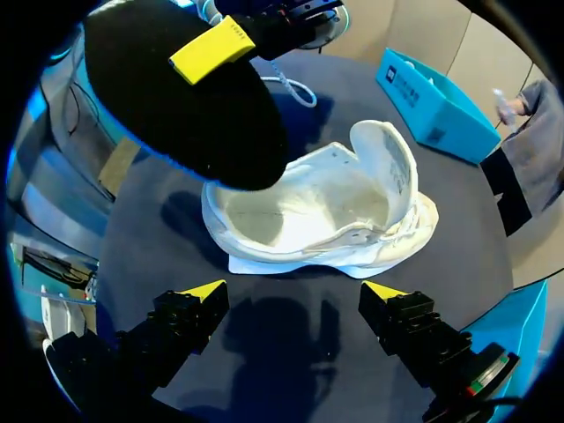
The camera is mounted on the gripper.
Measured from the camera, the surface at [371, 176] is 155 mm away.
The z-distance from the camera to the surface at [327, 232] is 203 mm.
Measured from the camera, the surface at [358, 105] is 380 mm away.
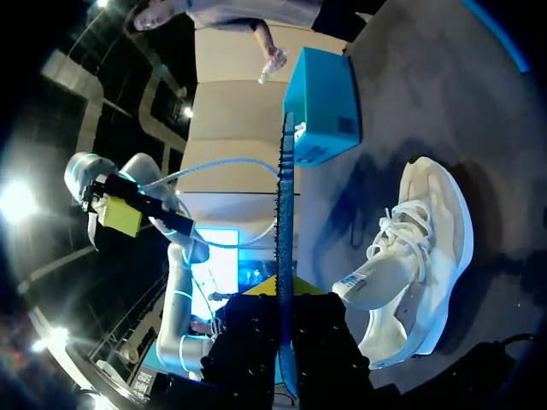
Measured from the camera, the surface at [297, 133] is 559 mm away.
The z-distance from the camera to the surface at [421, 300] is 124 mm.
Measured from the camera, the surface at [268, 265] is 2313 mm away.
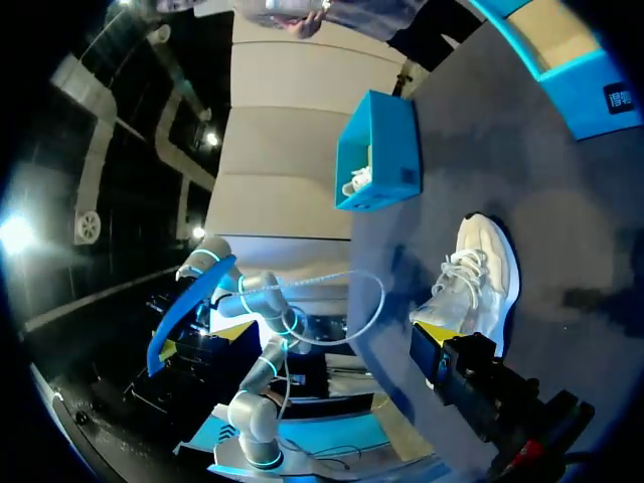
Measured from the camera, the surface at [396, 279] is 618 mm away.
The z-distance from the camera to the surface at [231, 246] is 1836 mm.
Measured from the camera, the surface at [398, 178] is 482 mm away.
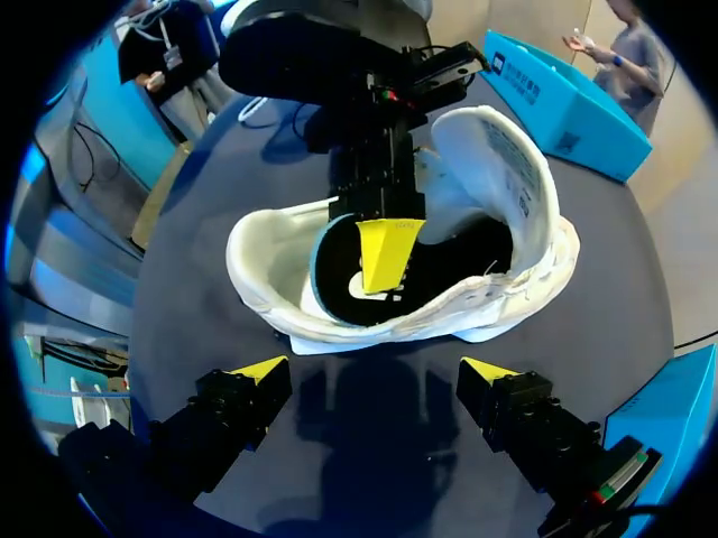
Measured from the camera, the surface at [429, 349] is 189 mm away.
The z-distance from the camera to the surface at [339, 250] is 107 mm.
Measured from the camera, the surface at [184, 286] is 214 mm away.
